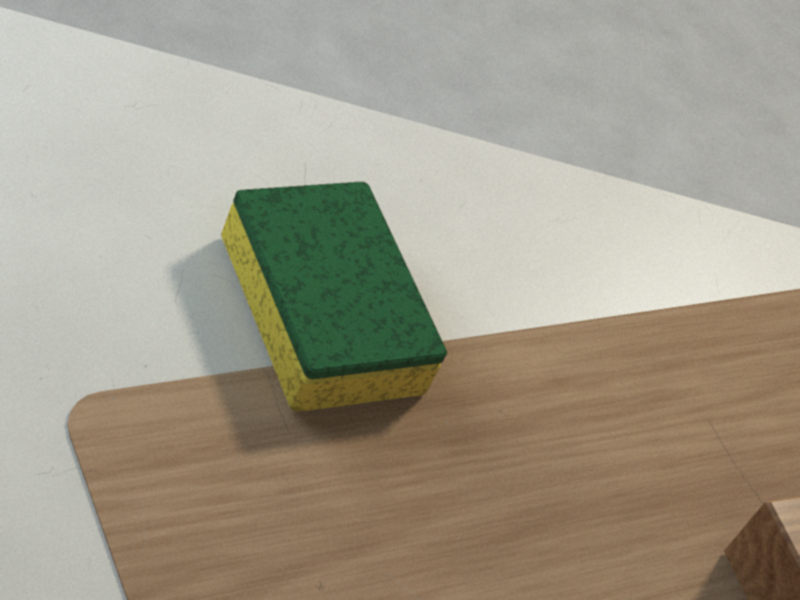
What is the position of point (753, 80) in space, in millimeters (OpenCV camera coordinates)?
(417, -259, 2061)

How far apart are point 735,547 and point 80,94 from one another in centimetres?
31.3

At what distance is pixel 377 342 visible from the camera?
2.072 feet

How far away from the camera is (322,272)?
0.645 metres

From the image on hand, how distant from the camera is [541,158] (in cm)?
76.9

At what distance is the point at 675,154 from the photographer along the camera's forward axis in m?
1.925

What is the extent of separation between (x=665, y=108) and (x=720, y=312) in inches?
49.74

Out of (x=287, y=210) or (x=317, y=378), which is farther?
(x=287, y=210)

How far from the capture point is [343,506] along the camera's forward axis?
61.4 cm

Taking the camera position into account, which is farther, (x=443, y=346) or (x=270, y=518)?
(x=443, y=346)

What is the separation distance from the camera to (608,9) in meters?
2.061

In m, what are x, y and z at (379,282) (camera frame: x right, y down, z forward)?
(-0.008, -0.007, 0.651)

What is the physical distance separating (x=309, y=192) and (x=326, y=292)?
50 millimetres

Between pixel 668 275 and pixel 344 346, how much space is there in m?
0.183

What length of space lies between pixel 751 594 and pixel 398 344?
6.25 inches

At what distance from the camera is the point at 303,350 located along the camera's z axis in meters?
0.618

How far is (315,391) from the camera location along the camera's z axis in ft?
2.050

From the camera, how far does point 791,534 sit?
24.46 inches

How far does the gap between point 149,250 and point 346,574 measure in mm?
152

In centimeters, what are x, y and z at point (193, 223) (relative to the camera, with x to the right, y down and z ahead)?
(-8.0, -3.0, 67.9)
